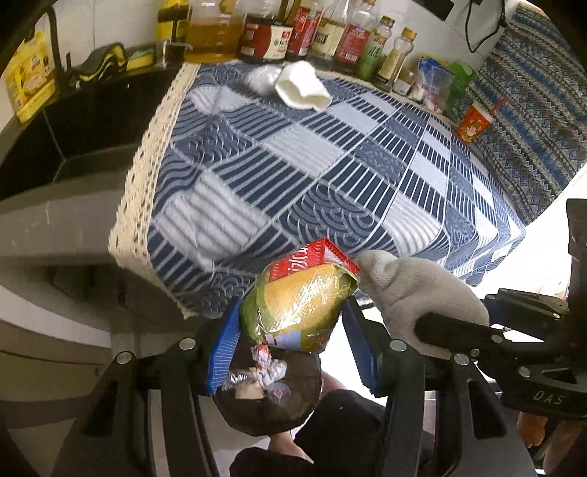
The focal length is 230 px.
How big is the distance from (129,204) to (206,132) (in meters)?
0.115

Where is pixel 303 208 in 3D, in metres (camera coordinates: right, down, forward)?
(0.007, -0.032, 0.195)

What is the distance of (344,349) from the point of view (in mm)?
991

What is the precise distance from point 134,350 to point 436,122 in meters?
1.359

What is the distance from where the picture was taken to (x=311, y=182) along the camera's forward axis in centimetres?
21.3

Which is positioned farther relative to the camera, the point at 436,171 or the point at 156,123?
the point at 436,171

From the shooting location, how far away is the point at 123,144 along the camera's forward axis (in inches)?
14.93

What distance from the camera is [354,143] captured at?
0.272m

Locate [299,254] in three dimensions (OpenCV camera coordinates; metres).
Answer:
(0.002, 0.005, 0.122)

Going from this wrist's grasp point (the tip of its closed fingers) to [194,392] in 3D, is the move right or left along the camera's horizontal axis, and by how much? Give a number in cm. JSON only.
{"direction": "left", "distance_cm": 3.1}

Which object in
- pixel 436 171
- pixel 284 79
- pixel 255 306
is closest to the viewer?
pixel 255 306

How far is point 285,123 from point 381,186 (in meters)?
0.141

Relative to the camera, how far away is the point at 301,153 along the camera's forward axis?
23.2 centimetres

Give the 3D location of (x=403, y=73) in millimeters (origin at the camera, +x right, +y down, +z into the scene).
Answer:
(299, -469, 435)

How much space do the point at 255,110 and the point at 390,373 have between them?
0.303 meters

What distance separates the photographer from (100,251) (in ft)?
0.438

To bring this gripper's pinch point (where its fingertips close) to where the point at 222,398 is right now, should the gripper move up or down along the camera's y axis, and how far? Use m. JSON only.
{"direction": "down", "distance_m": 0.281}

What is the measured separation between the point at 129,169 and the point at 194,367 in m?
0.199

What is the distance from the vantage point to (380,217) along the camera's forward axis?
215 mm

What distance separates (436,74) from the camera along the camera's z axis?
417mm

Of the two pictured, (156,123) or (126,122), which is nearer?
(156,123)

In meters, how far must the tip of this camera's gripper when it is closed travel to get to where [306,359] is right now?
0.409

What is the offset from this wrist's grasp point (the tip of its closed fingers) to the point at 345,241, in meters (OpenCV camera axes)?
(0.045, -0.038, 0.066)

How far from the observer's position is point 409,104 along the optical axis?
0.465m

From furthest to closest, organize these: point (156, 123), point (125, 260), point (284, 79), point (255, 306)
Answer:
1. point (284, 79)
2. point (156, 123)
3. point (125, 260)
4. point (255, 306)

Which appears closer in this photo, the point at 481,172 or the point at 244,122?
the point at 244,122

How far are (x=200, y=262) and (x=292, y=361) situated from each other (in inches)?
16.78
